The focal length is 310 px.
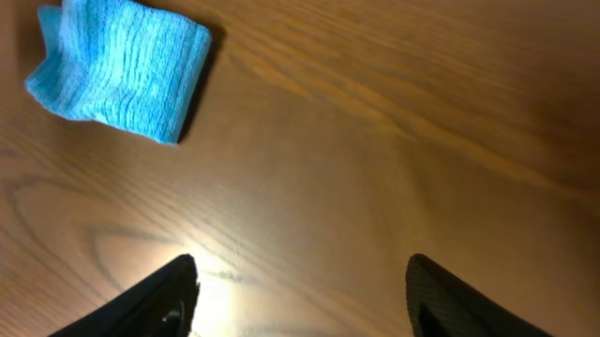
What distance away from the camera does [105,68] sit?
11.66 inches

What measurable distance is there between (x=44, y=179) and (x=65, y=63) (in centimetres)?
12.6

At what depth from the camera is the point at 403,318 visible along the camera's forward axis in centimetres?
26.4

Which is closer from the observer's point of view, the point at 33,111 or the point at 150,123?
the point at 150,123

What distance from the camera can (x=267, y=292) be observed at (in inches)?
11.06

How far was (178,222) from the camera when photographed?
0.30m

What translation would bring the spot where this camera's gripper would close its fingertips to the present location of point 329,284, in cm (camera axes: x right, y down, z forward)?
(3.0, 7.1, 18.1)

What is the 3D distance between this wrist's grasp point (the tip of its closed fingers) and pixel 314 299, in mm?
200

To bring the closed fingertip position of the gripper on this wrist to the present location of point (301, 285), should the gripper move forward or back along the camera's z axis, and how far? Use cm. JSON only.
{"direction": "forward", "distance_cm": 18.3}

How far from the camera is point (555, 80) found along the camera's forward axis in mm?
275

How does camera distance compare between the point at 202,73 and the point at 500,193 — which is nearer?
the point at 500,193

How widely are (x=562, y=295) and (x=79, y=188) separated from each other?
46.2 centimetres

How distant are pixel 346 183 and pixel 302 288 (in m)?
0.10

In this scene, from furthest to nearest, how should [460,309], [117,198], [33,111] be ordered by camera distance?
[33,111]
[117,198]
[460,309]

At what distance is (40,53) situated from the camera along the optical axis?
0.34 meters

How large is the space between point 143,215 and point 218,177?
0.09 metres

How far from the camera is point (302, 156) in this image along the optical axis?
293mm

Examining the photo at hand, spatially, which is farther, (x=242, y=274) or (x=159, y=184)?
(x=159, y=184)

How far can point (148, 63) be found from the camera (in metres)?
0.28

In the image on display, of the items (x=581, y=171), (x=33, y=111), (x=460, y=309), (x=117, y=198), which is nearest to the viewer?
(x=460, y=309)

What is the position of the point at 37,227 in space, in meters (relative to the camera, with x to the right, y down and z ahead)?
(-0.273, 0.063, 0.317)

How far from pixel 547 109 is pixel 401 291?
21.1 cm

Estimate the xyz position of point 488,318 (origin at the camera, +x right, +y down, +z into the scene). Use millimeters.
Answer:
(38, 30, 60)

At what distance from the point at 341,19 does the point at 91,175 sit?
0.31 meters

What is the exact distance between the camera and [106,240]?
30.6 centimetres

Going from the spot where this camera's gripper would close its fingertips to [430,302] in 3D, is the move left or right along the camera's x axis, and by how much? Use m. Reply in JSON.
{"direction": "right", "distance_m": 0.031}

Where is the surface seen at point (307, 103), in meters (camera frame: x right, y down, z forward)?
(0.010, -0.063, 0.300)
